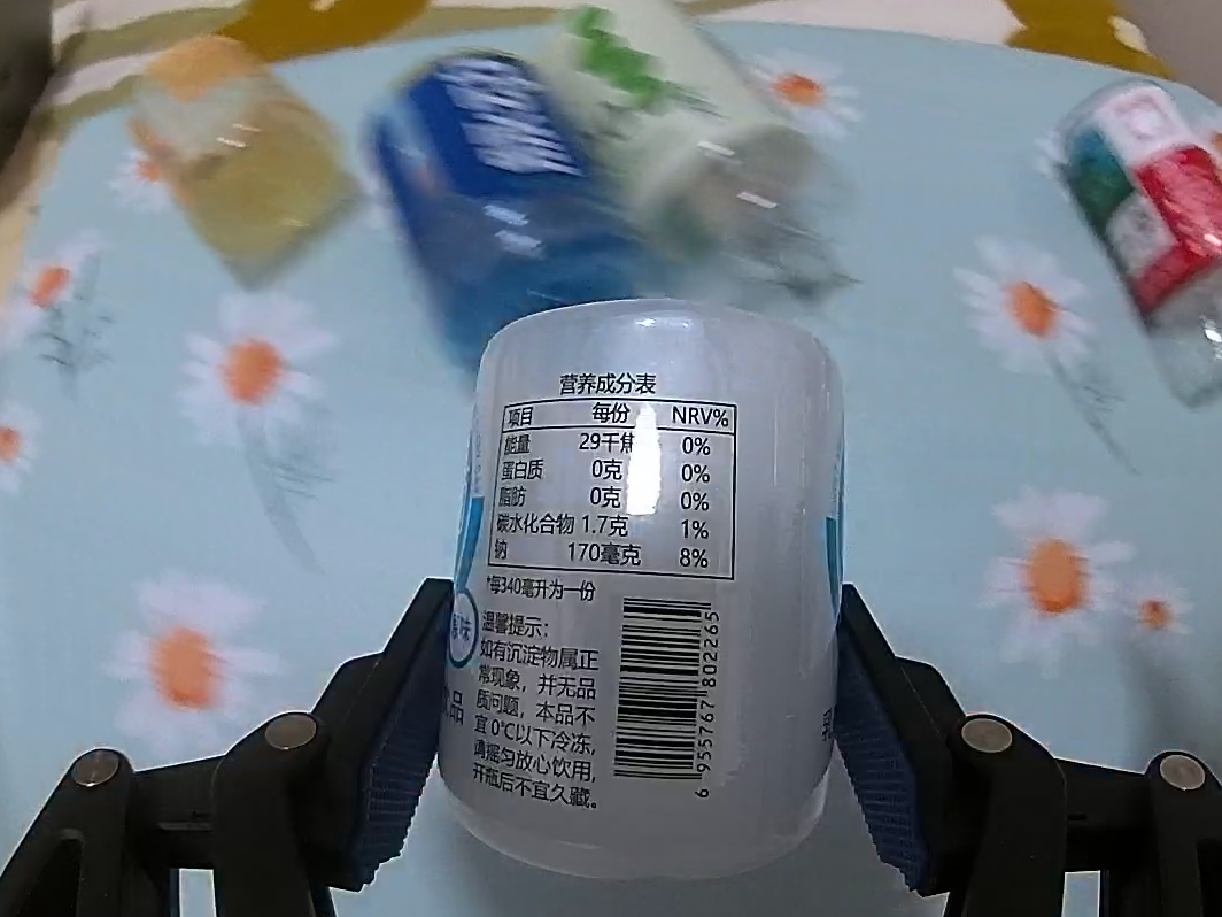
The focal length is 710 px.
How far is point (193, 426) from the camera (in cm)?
21.0
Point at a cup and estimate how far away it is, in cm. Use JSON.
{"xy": [654, 585], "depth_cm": 8.1}
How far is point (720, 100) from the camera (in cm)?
19.0
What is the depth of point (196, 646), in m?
0.184
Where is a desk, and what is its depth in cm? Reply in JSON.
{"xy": [989, 460], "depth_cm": 22.1}
